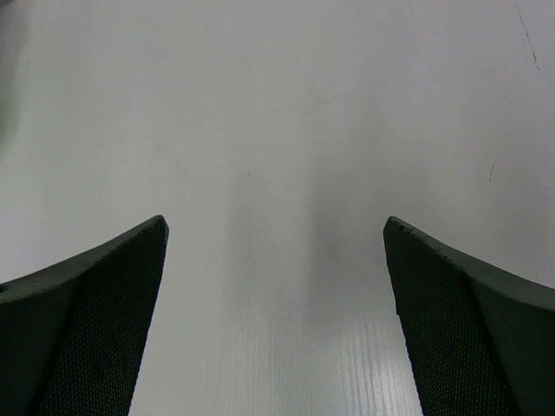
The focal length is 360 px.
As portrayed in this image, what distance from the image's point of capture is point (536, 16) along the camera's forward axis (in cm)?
26.1

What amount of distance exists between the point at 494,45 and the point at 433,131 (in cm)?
8.0

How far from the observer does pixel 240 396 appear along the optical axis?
274mm

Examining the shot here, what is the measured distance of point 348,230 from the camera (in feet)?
0.905

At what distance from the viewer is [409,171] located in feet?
0.882

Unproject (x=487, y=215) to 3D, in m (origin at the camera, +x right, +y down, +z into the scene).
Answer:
(0.143, 0.005, 0.240)

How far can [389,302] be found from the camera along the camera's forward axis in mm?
249

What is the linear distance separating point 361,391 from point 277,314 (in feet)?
0.267

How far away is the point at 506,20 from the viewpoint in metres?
0.268

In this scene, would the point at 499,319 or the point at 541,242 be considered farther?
the point at 541,242

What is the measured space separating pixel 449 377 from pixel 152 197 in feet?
1.048

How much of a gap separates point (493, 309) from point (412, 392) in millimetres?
192

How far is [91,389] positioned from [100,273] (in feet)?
0.090

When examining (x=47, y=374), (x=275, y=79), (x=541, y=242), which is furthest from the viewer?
(x=275, y=79)

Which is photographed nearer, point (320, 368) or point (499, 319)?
point (499, 319)

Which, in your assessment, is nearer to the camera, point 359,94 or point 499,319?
point 499,319

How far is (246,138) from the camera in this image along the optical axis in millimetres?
329

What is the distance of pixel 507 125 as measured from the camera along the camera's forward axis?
250mm

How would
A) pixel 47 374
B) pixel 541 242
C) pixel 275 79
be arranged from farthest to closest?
pixel 275 79 → pixel 541 242 → pixel 47 374

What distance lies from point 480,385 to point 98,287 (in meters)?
0.091

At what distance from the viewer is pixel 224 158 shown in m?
0.334

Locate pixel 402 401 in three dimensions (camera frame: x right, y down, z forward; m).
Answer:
(0.082, 0.127, 0.229)

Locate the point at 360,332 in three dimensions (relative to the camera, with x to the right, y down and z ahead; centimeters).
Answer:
(5.9, 8.8, 25.1)
